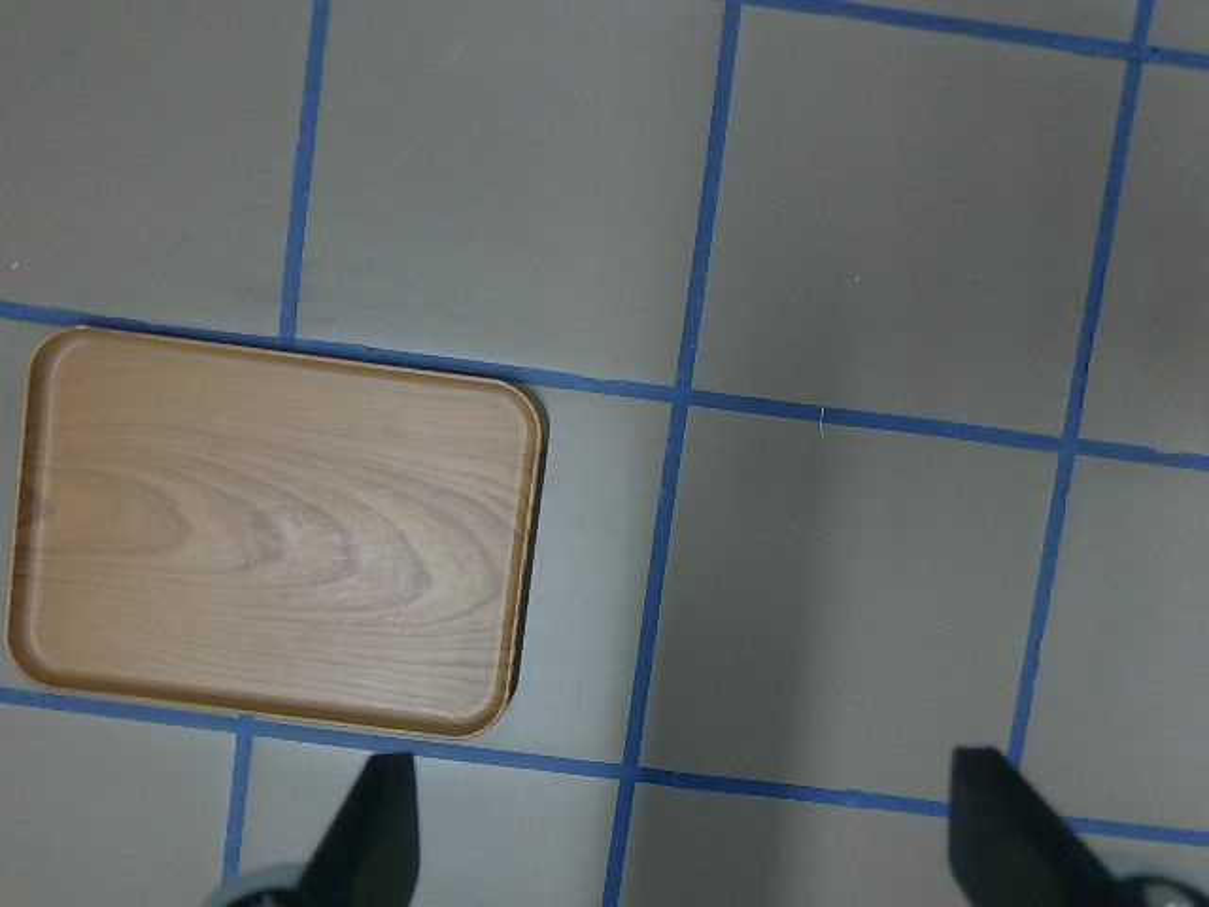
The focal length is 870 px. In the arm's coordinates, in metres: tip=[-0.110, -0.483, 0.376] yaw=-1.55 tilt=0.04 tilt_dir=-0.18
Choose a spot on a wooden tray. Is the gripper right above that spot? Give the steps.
Wooden tray: at (265, 530)
Spot straight below the gripper: (625, 510)
Offset right in the image ≈ -0.220 m
Offset up in the image ≈ -0.009 m
Image right, in the arm's axes = (cos(yaw), sin(yaw)) = (cos(-1.55), sin(-1.55)) = (0.021, -1.000)
Image up, in the arm's axes = (-sin(yaw), cos(yaw)) = (1.000, 0.021)
Move = offset right × image right + offset up × image up = -0.220 × (0.021, -1.000) + (-0.009) × (1.000, 0.021) = (-0.014, 0.220) m
Goal = tip + move = (-0.110, -0.483) + (-0.014, 0.220) = (-0.124, -0.263) m
Distance to move = √((-0.014)² + 0.220²) = 0.220 m
Lined up (within 0.02 m)? 0.220 ≥ 0.02, so no
